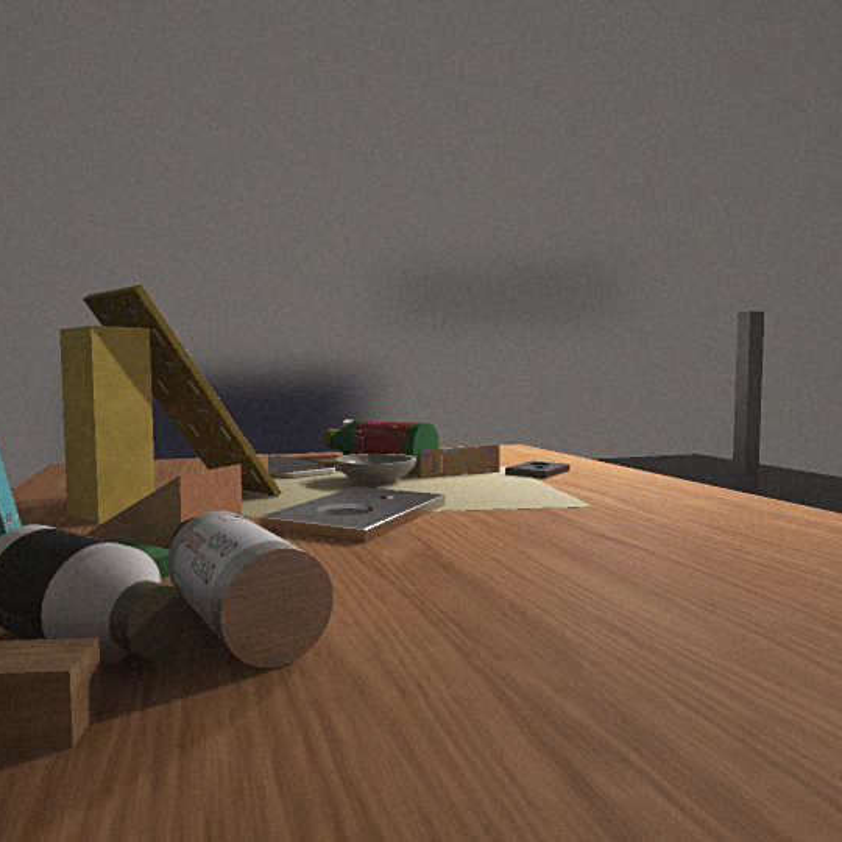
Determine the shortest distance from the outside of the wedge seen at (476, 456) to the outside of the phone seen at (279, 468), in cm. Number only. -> 9.2
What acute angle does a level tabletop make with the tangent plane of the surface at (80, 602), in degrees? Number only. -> 70
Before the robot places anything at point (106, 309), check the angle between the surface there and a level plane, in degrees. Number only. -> 54
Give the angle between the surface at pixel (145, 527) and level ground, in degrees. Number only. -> 90
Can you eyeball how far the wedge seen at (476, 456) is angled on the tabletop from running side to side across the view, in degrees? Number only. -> 27
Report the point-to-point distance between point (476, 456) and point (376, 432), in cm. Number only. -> 14.2
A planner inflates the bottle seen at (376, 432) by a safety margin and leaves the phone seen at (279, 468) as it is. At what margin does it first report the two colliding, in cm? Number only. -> 5.1
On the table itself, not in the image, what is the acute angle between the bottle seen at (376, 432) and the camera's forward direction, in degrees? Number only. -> 56
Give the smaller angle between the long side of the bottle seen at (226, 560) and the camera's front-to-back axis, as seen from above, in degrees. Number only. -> 34
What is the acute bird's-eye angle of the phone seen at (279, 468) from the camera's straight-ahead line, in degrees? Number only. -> 40
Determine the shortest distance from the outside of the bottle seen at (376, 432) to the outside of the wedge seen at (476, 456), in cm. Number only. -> 1.6
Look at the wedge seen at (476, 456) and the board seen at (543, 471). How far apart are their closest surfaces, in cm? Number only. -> 1.5
